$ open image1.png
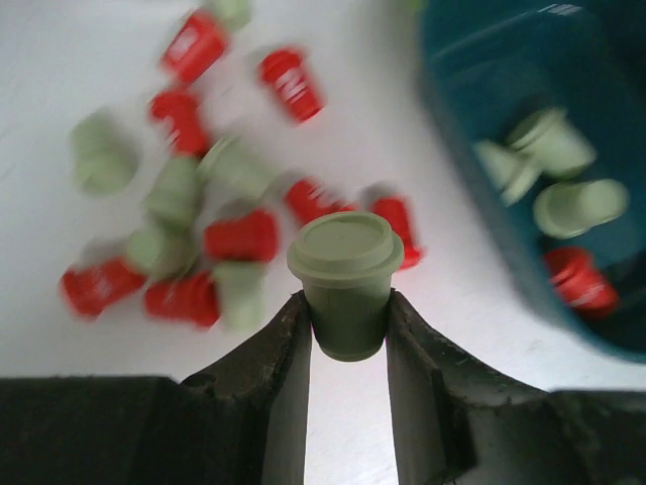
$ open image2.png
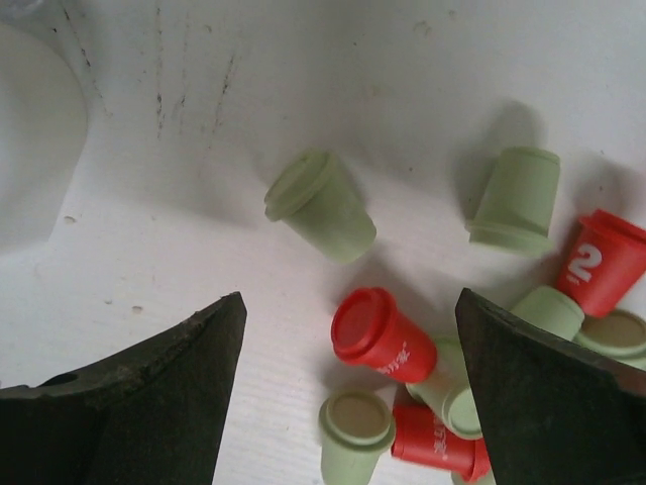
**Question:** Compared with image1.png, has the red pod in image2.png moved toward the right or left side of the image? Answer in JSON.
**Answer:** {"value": "right"}

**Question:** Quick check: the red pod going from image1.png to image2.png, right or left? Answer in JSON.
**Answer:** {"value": "right"}

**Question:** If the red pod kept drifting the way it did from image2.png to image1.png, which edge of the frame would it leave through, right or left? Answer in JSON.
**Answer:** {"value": "left"}

